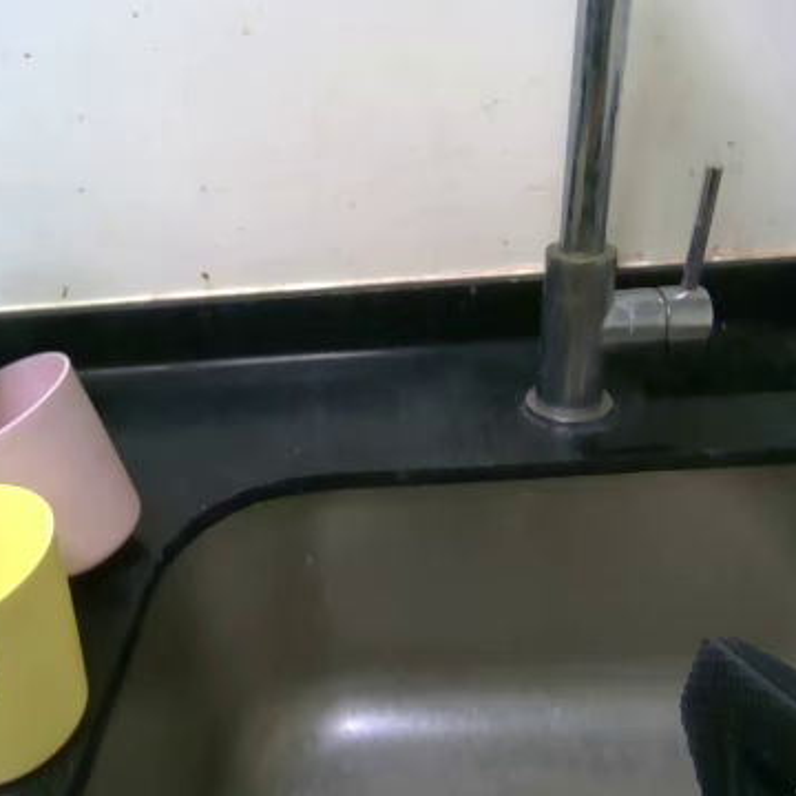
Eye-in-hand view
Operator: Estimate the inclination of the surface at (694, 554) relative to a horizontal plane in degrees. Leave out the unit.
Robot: 85
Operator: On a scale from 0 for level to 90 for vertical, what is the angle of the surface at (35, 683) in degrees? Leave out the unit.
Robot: 84
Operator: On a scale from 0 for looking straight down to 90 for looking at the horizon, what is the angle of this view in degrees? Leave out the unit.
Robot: 58
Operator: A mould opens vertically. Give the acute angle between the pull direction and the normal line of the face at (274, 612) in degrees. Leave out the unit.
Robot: 85
